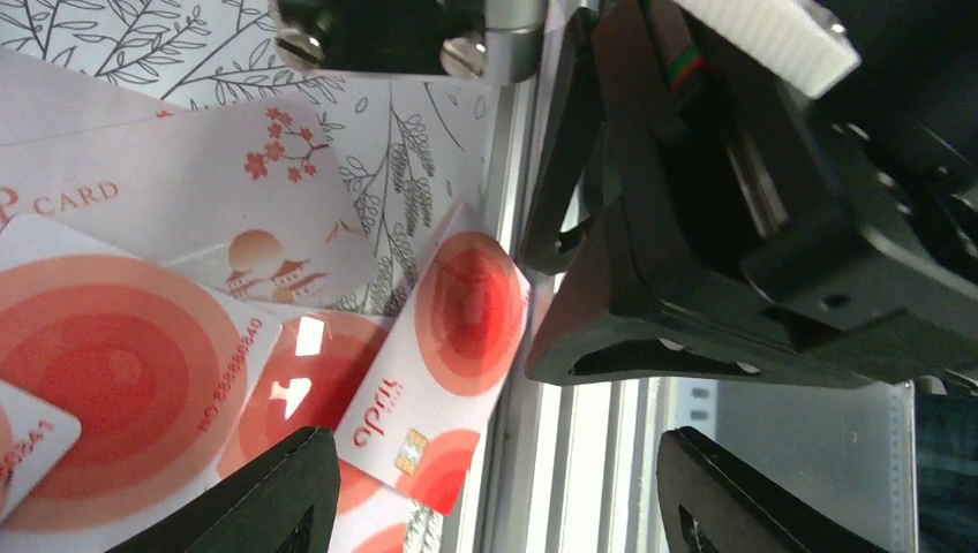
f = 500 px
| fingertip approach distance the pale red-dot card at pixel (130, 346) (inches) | 0.6 |
